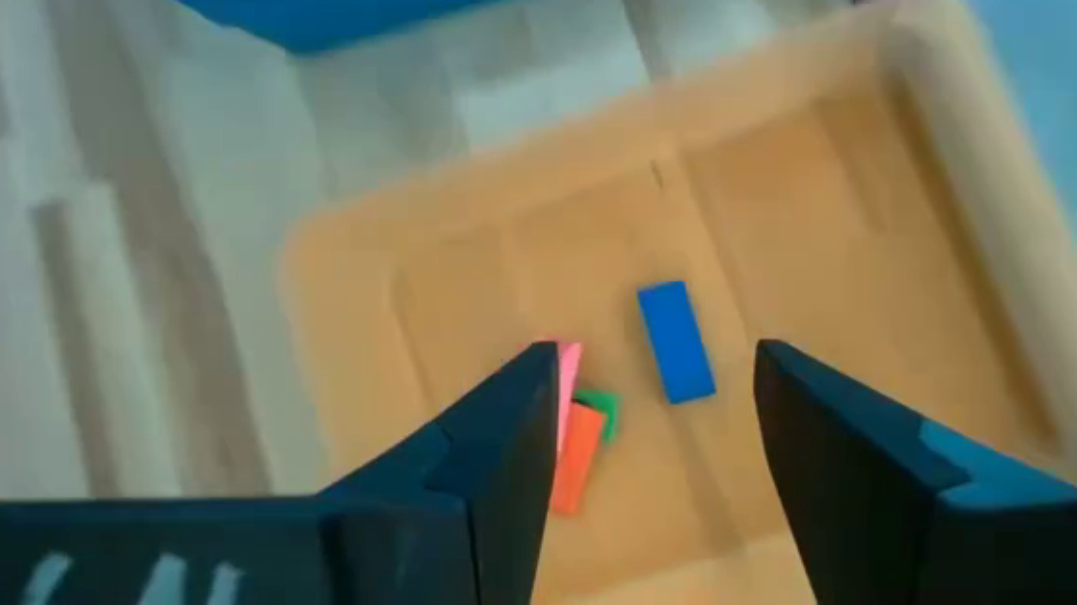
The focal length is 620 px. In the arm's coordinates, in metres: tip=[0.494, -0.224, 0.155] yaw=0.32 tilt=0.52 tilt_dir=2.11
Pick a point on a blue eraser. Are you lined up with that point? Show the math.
Blue eraser: at (675, 340)
Where the gripper would land: (676, 357)
Gap right in the picture ≈ 0.000 m
Gap up in the picture ≈ 0.007 m
Picture right, in the arm's axes = (cos(yaw), sin(yaw)) = (cos(0.32), sin(0.32)) = (0.949, 0.315)
Picture up, in the arm's axes = (-sin(yaw), cos(yaw)) = (-0.315, 0.949)
Move = gap right * picture right + gap up * picture up = 0.000 * (0.949, 0.315) + 0.007 * (-0.315, 0.949) = (-0.002, 0.007) m
Goal = tip + move = (0.494, -0.224) + (-0.002, 0.007) = (0.492, -0.217) m
Length of the move = sqrt((-0.002)^2 + 0.007^2) = 0.007 m
Lined up (within 0.02 m)? 0.007 < 0.02, so yes
